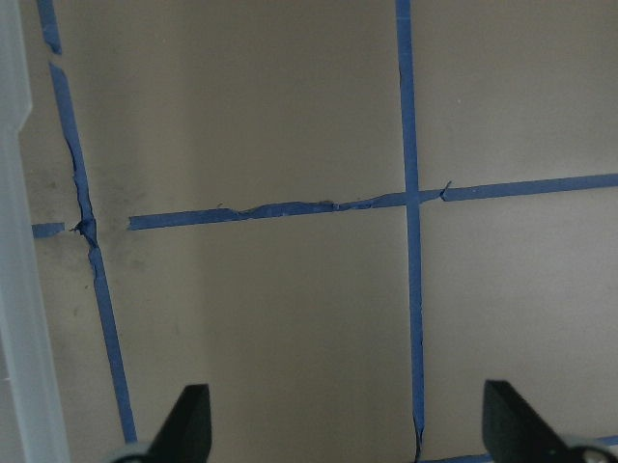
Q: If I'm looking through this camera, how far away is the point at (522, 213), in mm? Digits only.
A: 342
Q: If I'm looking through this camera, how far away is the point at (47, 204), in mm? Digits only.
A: 318
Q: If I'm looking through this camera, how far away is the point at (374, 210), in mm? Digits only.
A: 334
